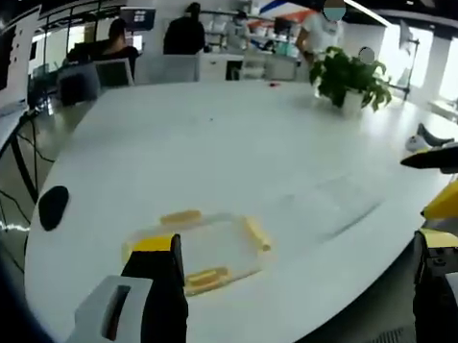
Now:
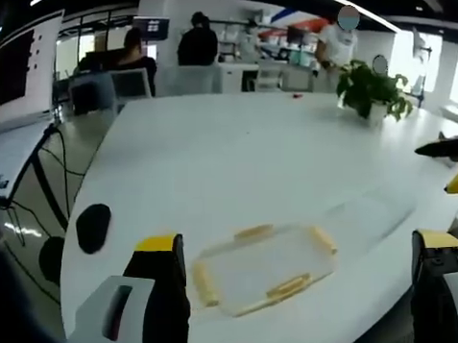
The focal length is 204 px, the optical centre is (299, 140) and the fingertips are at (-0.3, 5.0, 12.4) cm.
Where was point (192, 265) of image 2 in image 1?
[123, 245]
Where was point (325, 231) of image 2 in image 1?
[258, 223]
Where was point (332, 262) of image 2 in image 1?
[260, 260]
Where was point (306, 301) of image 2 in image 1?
[232, 296]
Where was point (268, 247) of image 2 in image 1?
[195, 234]
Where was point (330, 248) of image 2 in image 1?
[261, 243]
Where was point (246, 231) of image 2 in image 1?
[172, 215]
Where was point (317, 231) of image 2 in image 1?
[248, 223]
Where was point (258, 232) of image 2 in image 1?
[186, 218]
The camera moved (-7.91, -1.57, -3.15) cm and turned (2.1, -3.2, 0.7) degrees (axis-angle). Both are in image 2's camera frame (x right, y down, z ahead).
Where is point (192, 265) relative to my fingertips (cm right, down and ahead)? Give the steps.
Same point in image 1: (123, 245)
Lens distortion: too large to triangulate
Depth by eye ≈ 20.8 cm
Right of the camera ≈ -14.3 cm
Down from the camera ≈ 16.8 cm
Offset = (right, down, depth) − fingertips = (-14.3, 16.8, 20.8) − (-0.3, 5.0, 12.4) = (-14.0, 11.8, 8.4) cm
Would closing now pinch that exact spot? no
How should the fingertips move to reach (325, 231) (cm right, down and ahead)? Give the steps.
Same point in image 1: (258, 223)
Lens distortion: small
Corrected for the turn = (258, 223) rotated by (-2.1, 3.2, -0.7) degrees = (270, 231)
Disparity in x = 270 − 325 = -55 px
Pixels from centre = 270 − 299 = -29 px
Depth = (focal length × move right − pixels from centre × move ahead) ÷ disparity = (204 × (-7.91) − (-29) × (-3.15)) ÷ (-55) = (-1613.64 − 91.35) ÷ (-55) = -1704.99 ÷ (-55) = 31.0 cm
Right of the camera ≈ 4.2 cm
Down from the camera ≈ 14.9 cm
Offset = (right, down, depth) − fingertips = (4.2, 14.9, 31.0) − (-0.3, 5.0, 12.4) = (4.5, 9.9, 18.6) cm
Would closing now pinch that exact spot? no
